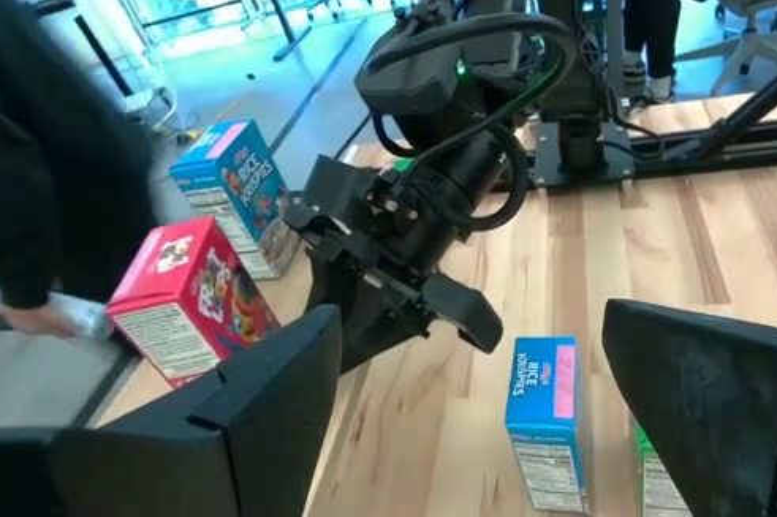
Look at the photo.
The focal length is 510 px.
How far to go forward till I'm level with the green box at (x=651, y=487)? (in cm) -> 17.9 centimeters
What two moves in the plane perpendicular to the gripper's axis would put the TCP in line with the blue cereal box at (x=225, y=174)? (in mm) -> 173 millimeters left / 39 millimeters down
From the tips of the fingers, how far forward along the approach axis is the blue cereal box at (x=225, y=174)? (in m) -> 0.316 meters
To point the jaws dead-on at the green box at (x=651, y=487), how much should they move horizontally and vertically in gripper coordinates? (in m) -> 0.150 meters right / 0.231 meters down
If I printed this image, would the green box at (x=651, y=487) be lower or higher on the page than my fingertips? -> lower
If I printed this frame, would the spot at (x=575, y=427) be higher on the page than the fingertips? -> no
